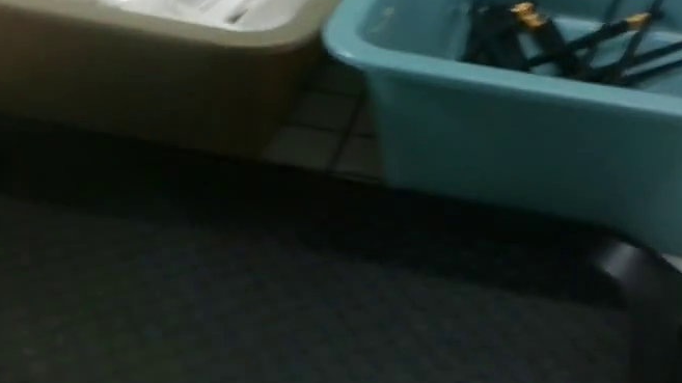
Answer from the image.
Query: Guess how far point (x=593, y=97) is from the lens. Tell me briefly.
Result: From the viewpoint of this photo, point (x=593, y=97) is 14.5 in away.
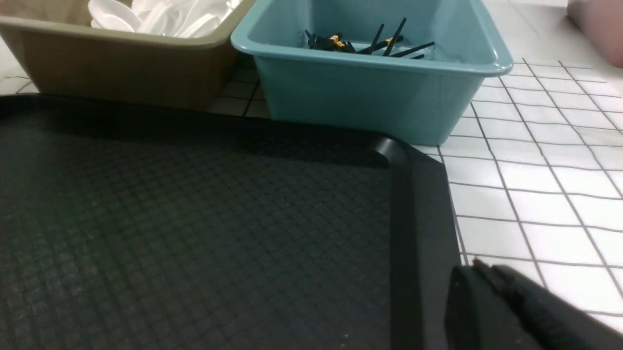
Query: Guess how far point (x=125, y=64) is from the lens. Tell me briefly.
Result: From the viewpoint of this photo, point (x=125, y=64) is 15.4 in away.
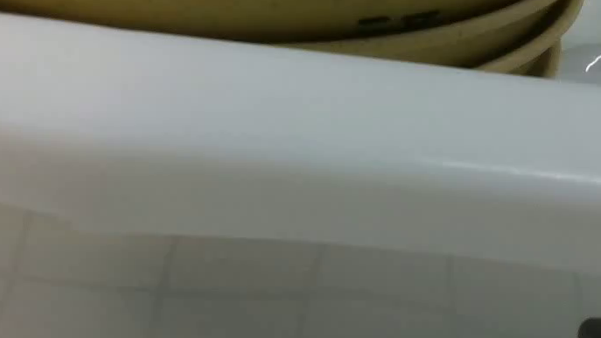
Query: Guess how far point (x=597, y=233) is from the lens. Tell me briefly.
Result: From the viewpoint of this photo, point (x=597, y=233) is 4.7 in away.
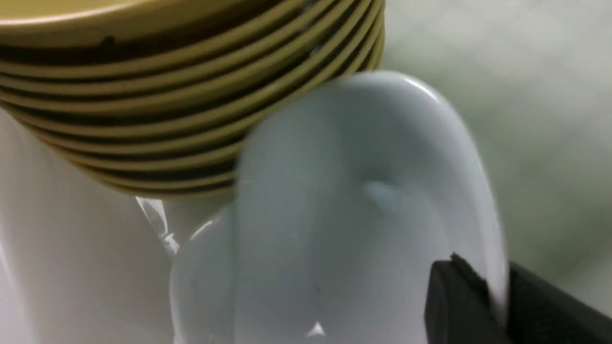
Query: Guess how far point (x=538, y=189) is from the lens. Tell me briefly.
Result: From the viewpoint of this photo, point (x=538, y=189) is 11.9 in away.
